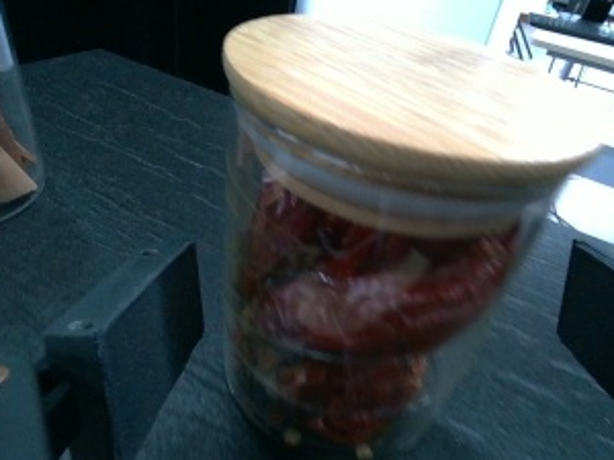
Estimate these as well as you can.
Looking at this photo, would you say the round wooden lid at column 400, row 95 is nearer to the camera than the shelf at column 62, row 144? yes
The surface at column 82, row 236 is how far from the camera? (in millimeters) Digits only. 157
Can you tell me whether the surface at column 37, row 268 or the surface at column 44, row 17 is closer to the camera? surface at column 37, row 268
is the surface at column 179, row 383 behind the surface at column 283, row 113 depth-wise yes
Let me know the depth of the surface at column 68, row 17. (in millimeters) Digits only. 1214
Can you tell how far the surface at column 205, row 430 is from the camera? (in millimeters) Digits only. 108
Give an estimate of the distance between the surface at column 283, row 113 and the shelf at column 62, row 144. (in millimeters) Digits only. 177
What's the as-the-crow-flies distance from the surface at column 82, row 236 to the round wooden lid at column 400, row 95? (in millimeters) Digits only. 129
